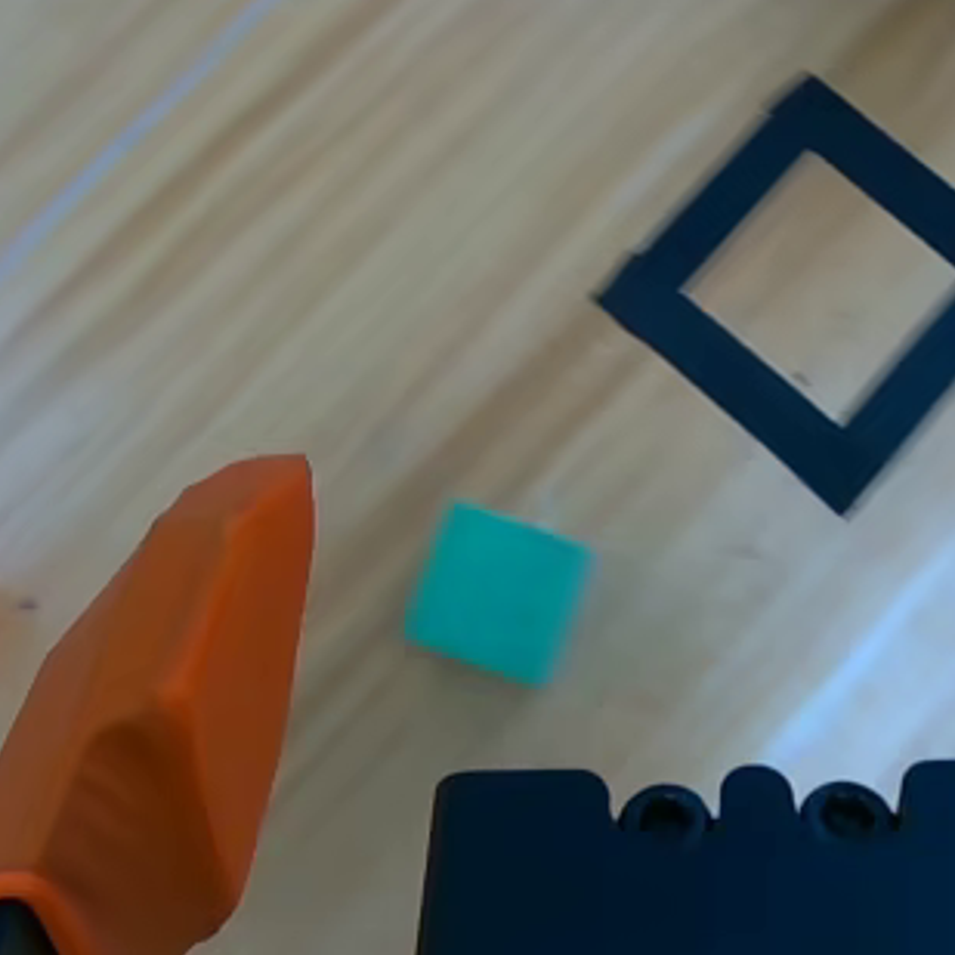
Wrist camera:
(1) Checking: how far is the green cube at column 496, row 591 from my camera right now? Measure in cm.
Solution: 32.5cm
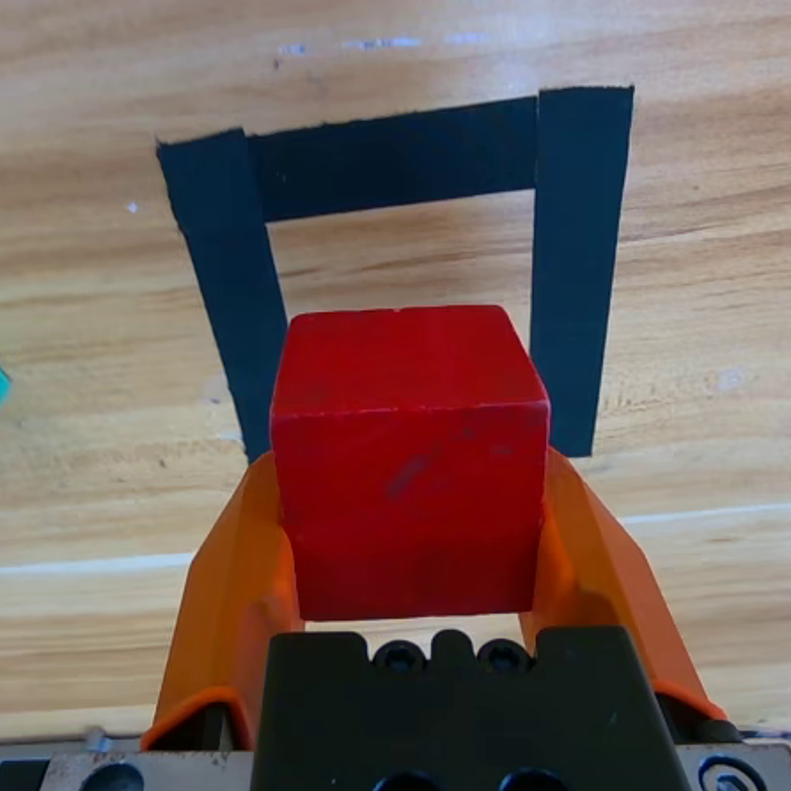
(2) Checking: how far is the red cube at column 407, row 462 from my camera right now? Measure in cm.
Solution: 10.4cm
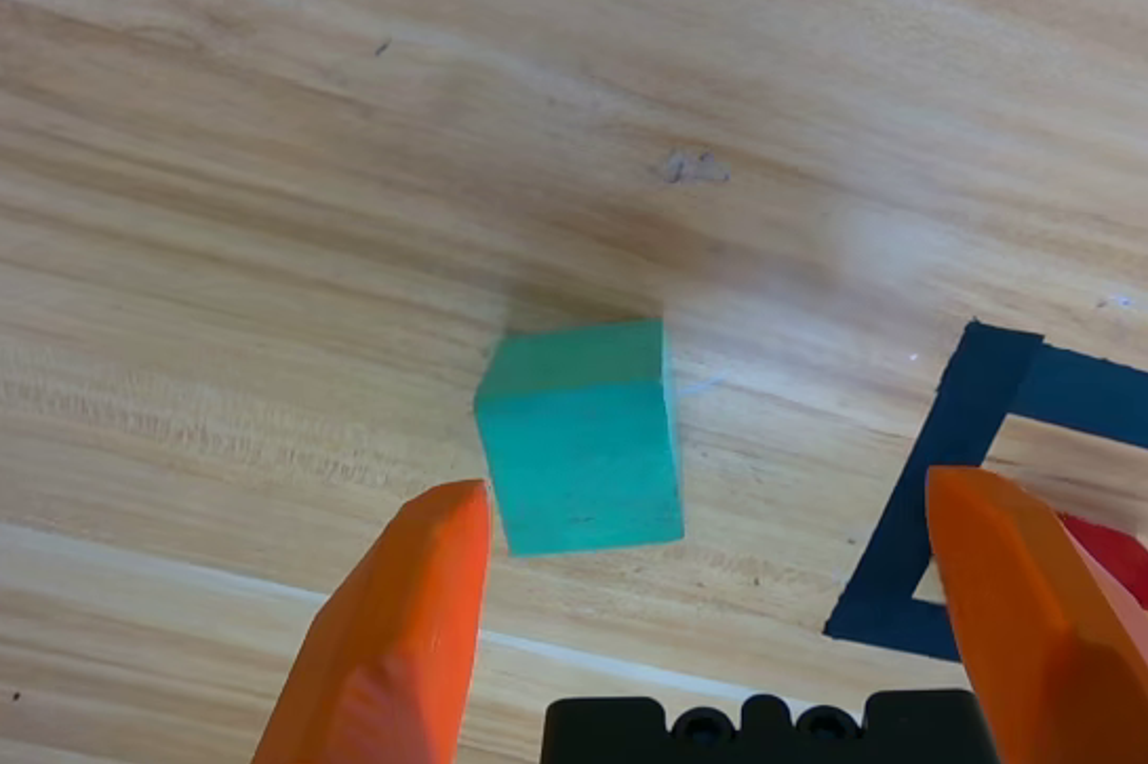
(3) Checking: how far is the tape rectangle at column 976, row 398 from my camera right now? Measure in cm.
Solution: 21.4cm
